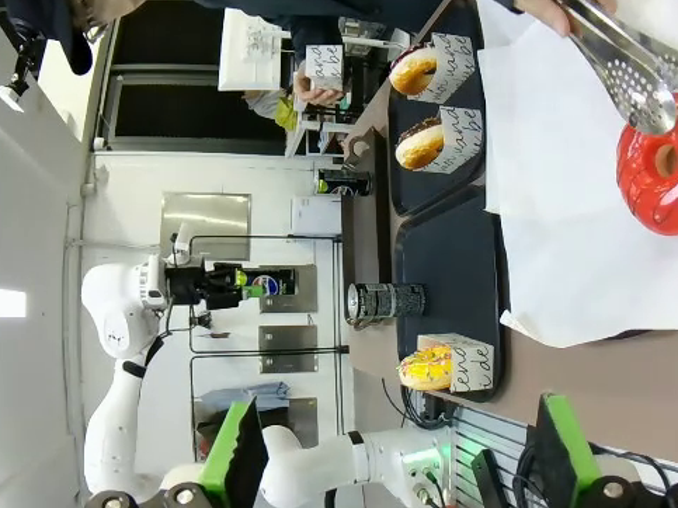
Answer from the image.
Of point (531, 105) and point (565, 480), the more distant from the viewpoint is point (531, 105).
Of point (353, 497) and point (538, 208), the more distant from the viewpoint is point (353, 497).
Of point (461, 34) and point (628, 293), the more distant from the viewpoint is point (461, 34).
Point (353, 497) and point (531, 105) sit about 3597 millimeters from each other.
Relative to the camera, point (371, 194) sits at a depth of 1056 millimeters.
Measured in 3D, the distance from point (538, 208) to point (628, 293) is 128 millimeters.
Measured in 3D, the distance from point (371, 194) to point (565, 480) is 977 millimeters.
